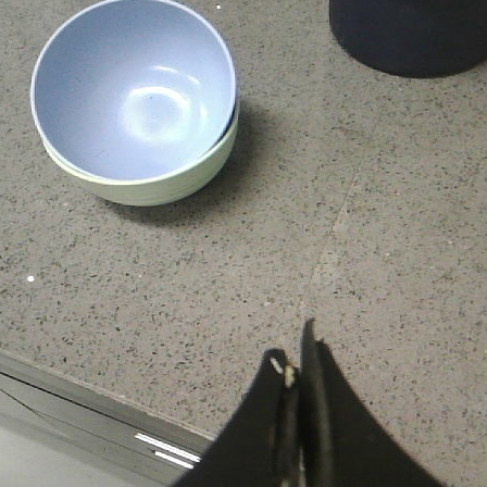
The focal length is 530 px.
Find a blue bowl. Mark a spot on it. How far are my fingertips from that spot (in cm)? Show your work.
Where the fingertips would meet: pixel (301, 388), depth ≈ 11.7 cm
Blue bowl: pixel (133, 85), depth ≈ 40.0 cm
Ahead = object depth - fingertip depth = 40.0 - 11.7 = 28.3 cm
Right of the fingertips ≈ -11.8 cm
Down from the fingertips ≈ -14.8 cm
Total distance = sqrt(ahead^2 + right^2 + down^2) = sqrt(28.3^2 + (-11.8)^2 + (-14.8)^2) = 34.0 cm
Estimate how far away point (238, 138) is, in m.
0.425
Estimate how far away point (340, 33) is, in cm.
47.0
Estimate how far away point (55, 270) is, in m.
0.363
